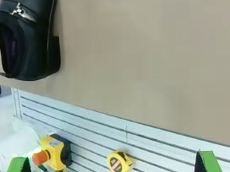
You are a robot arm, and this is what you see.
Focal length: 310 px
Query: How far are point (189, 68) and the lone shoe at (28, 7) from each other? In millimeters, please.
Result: approximately 281 millimeters
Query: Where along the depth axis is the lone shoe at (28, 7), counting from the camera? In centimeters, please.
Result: approximately 48.1 centimeters
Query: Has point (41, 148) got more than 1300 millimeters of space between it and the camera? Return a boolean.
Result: false
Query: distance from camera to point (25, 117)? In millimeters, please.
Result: approximately 996 millimeters
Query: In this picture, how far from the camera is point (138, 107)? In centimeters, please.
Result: approximately 45.1 centimeters
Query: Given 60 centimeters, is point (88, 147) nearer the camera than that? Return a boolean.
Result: false
